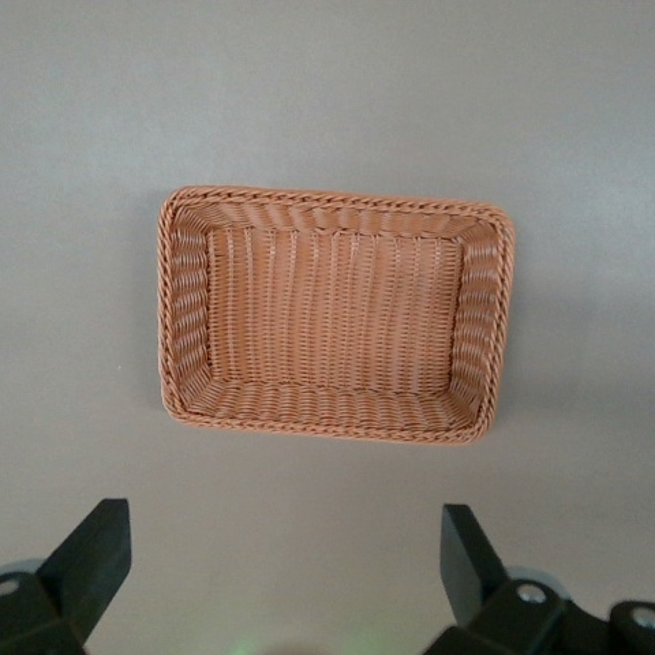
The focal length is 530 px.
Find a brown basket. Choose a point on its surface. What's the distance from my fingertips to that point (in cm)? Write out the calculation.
Where the fingertips would meet: pixel (286, 533), depth ≈ 16.4 cm
Brown basket: pixel (337, 314), depth ≈ 58.5 cm
Ahead = object depth − fingertip depth = 58.5 − 16.4 = 42.1 cm
Right of the fingertips ≈ 3.0 cm
Down from the fingertips ≈ -8.3 cm
Straight-line distance = √(ahead² + right² + down²) = √(42.1² + 3.0² + (-8.3)²) = 43.0 cm
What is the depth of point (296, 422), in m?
0.56
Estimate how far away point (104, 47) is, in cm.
54.1
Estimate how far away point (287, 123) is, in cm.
54.9
